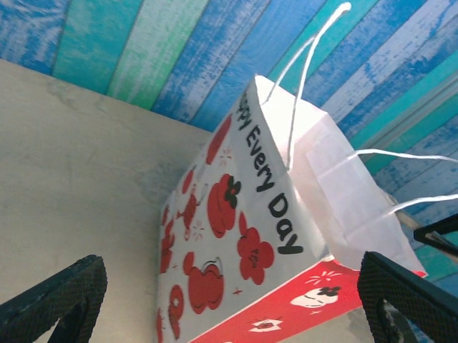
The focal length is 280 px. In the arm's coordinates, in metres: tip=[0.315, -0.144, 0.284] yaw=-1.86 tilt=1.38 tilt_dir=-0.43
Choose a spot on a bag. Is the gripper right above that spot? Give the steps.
Bag: at (236, 236)
Where the gripper would land: below the picture
Gap right in the picture ≈ 0.058 m
Gap up in the picture ≈ 0.086 m
Picture right, in the arm's axes = (cos(yaw), sin(yaw)) = (cos(-1.86), sin(-1.86)) = (-0.285, -0.958)
Picture up, in the arm's axes = (-sin(yaw), cos(yaw)) = (0.958, -0.285)
Move = gap right × picture right + gap up × picture up = 0.058 × (-0.285, -0.958) + 0.086 × (0.958, -0.285) = (0.066, -0.080) m
Target = tip + move = (0.315, -0.144) + (0.066, -0.080) = (0.381, -0.224) m
Distance to move = √(0.066² + (-0.080)²) = 0.104 m
Lined up (within 0.02 m)? 0.104 ≥ 0.02, so no
